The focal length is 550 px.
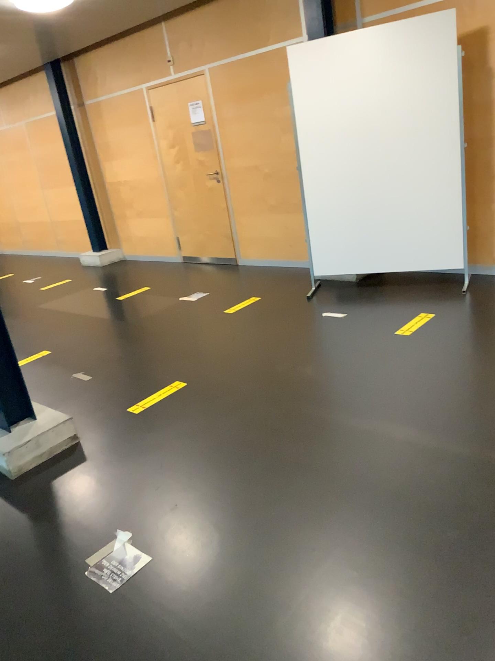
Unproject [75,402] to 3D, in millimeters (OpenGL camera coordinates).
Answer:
(-1065, -493, -3395)

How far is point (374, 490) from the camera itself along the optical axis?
2.14 meters

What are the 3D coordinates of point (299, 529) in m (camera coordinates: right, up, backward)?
(0.19, -0.76, -2.01)

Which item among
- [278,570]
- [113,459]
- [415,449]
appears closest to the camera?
[278,570]

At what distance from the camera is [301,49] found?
410cm

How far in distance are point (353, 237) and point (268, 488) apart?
108 inches

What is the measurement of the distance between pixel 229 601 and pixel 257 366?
1825 mm

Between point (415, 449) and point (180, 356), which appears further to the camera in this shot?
point (180, 356)

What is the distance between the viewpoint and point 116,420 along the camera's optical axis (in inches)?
122

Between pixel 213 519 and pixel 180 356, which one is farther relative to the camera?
pixel 180 356

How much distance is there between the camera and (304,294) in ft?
15.7

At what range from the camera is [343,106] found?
4145mm

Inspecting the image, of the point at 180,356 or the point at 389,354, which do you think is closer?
the point at 389,354

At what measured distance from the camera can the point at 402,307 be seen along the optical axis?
13.4 ft

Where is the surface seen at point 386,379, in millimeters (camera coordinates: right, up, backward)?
(776, -311, -3023)

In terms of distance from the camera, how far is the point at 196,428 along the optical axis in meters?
2.86

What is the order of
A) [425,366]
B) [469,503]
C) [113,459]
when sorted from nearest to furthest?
[469,503]
[113,459]
[425,366]

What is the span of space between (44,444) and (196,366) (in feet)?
3.79

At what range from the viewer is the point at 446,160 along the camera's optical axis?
402 cm

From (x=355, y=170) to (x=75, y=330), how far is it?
8.89 ft

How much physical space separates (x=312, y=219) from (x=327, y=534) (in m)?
3.08

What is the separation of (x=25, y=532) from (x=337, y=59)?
367 cm

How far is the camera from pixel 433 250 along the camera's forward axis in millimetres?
4301
